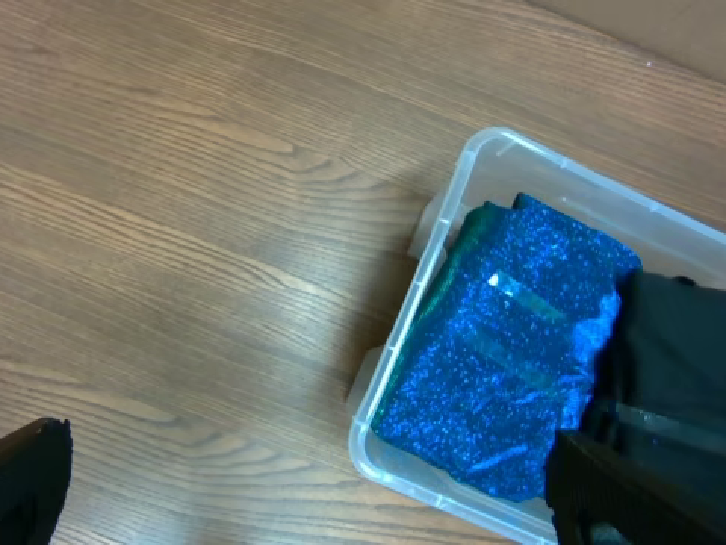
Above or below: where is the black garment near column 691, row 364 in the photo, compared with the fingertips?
The black garment near column 691, row 364 appears above the fingertips in the photo.
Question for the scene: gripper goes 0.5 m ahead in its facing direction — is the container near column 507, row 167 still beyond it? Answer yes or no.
no
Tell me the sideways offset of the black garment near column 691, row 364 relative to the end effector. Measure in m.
0.285 m to the right, approximately.
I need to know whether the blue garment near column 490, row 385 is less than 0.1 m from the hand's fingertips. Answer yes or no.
no
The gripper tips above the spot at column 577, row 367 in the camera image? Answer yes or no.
No.
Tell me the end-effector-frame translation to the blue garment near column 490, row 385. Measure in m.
The gripper should go 0.135 m to the right, 0.161 m down and 0.219 m forward.
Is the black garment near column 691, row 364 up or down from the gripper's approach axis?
Move down.
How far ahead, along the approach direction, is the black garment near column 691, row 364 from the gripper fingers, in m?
Approximately 0.224 m.
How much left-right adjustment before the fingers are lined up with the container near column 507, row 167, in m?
Around 0.161 m to the right.
